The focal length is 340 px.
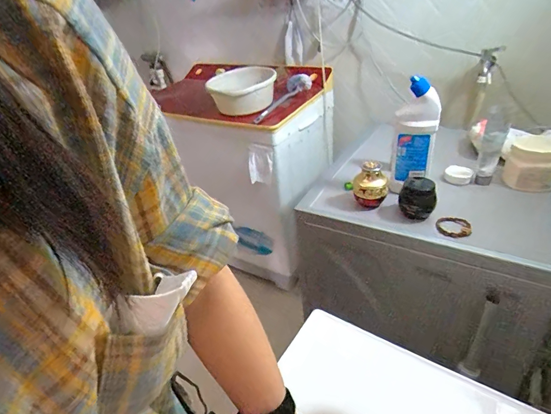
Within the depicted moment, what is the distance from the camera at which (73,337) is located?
0.18 m

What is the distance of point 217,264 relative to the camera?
11.84 inches

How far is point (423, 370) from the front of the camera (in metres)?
0.51

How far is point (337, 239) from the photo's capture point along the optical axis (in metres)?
0.74

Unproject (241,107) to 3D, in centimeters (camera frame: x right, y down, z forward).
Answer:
(-12.1, -35.0, 120.3)

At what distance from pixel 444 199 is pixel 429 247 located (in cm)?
22.7

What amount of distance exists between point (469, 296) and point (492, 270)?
76 millimetres

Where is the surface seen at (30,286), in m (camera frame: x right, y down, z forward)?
(-0.118, 0.038, 0.165)

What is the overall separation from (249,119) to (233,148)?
0.14 meters

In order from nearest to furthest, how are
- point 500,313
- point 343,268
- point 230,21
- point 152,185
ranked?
point 152,185 < point 500,313 < point 343,268 < point 230,21

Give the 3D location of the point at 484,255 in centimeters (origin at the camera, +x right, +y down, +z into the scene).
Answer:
(35.7, 8.3, 58.3)

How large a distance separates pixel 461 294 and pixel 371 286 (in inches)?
7.18

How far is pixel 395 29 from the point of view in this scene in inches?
40.63

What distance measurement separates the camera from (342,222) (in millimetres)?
711

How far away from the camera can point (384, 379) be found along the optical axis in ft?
1.77

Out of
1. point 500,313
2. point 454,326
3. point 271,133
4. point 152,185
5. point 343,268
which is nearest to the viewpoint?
point 152,185

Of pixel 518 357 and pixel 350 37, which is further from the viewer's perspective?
pixel 350 37

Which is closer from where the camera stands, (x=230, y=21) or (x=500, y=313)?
(x=500, y=313)

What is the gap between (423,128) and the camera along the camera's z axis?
0.69 metres

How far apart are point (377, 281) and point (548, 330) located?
29.7cm

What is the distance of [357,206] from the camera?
2.461 feet

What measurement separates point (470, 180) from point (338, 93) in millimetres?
801

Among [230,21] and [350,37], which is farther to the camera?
[230,21]
